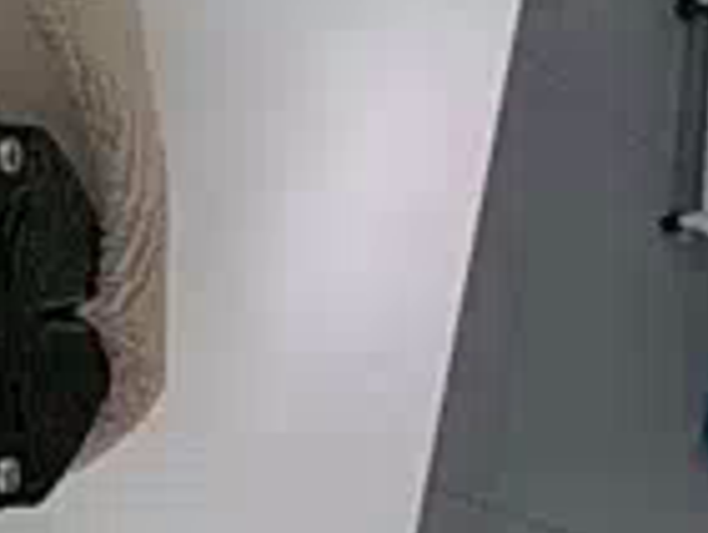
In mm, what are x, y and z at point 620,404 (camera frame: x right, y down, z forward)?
(473, 245, 1887)

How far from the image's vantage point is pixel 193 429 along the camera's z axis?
0.47m

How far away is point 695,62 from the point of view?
2.27 m

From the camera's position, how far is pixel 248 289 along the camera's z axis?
497mm

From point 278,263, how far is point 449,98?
155 millimetres

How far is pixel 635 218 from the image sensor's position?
2.03 m

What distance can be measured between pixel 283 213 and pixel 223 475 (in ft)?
0.41

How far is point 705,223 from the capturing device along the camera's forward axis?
2.03m

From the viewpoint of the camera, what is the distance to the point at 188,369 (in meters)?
0.47

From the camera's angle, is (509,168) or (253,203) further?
(509,168)

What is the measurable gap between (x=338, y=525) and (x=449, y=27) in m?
0.28

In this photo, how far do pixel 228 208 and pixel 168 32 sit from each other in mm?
82

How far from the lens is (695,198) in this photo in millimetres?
2124

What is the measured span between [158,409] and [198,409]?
1.8 cm

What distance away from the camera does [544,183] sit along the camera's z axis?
188.0 cm

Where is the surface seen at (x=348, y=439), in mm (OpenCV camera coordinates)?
(-1, 81, 512)

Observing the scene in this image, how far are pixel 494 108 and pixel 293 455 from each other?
241 millimetres

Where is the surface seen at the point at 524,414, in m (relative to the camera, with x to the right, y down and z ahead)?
(0.277, 0.239, 1.732)

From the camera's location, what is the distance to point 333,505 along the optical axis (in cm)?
49.9
